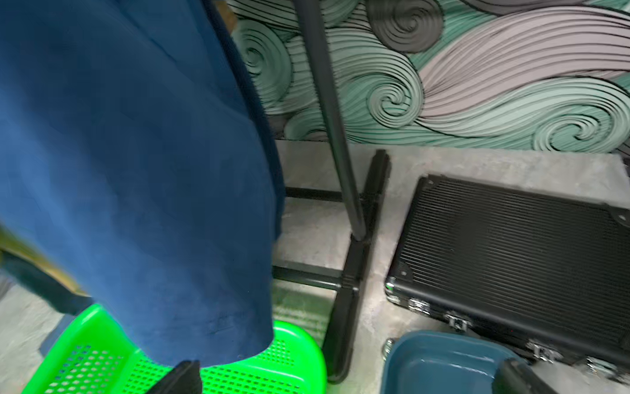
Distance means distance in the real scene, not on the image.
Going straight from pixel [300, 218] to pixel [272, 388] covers 26.9 cm.
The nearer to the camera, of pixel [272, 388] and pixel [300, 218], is pixel [272, 388].
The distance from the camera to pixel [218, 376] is 43.7 cm.
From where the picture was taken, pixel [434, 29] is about 47.4 cm away.
